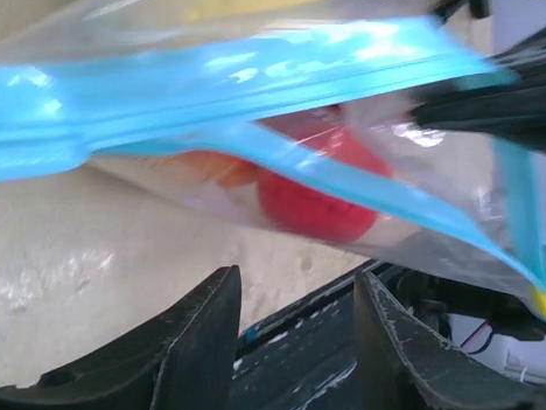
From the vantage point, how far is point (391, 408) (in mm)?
70

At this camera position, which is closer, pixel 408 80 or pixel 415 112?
pixel 408 80

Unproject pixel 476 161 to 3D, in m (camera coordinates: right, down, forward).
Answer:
(0.074, -0.016, 0.175)

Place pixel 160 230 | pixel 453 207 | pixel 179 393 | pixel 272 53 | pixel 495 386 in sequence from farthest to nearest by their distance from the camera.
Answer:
pixel 160 230, pixel 453 207, pixel 272 53, pixel 179 393, pixel 495 386

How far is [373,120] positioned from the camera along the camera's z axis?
0.522 feet

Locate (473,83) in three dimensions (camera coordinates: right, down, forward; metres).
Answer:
(0.056, -0.034, 0.135)

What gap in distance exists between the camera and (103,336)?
26.0cm

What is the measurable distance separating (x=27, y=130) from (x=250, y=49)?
0.143ft

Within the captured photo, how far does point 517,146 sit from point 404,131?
0.045 metres

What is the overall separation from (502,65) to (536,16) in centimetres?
66.8

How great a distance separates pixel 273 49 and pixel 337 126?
0.060m

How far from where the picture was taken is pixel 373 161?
166mm

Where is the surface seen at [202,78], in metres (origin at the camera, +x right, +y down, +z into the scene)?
(-0.013, -0.024, 0.099)

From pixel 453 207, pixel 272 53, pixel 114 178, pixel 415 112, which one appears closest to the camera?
pixel 272 53

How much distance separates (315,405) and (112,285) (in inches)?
8.05

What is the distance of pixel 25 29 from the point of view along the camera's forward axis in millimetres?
220

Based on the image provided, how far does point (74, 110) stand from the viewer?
88mm

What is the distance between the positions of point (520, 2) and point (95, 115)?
2.491 ft

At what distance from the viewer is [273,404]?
354 millimetres

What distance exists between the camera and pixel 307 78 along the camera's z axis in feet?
0.341

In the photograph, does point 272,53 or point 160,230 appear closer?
point 272,53

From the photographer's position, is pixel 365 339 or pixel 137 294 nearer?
pixel 365 339

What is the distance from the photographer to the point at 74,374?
0.251 ft
